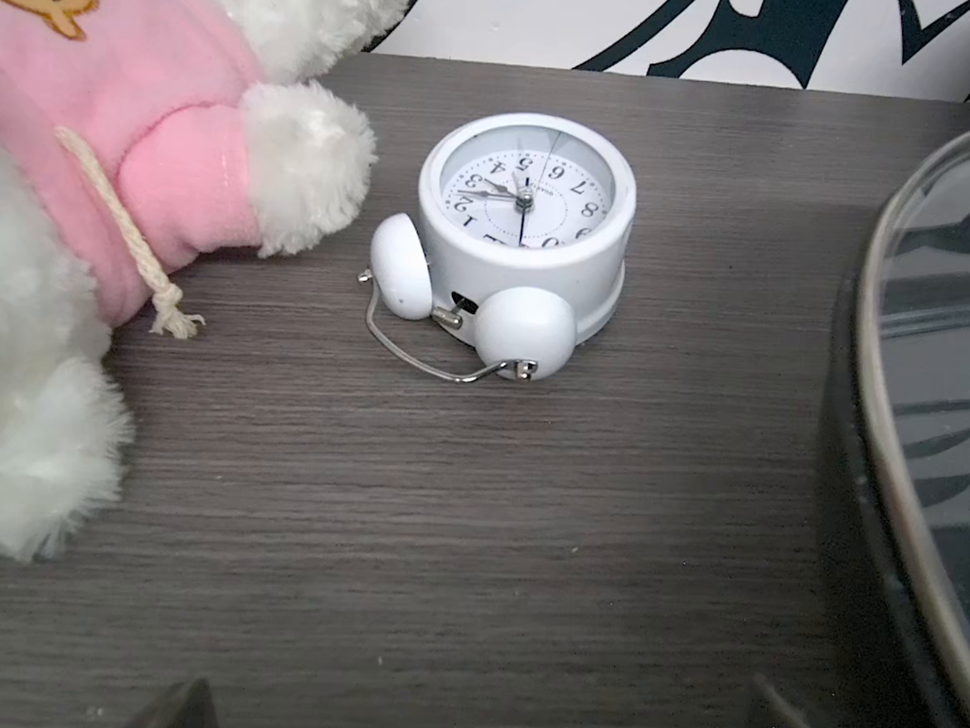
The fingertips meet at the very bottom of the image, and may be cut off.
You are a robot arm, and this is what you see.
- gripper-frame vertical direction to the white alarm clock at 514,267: up
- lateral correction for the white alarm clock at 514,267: right
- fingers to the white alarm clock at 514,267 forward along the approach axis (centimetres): 12
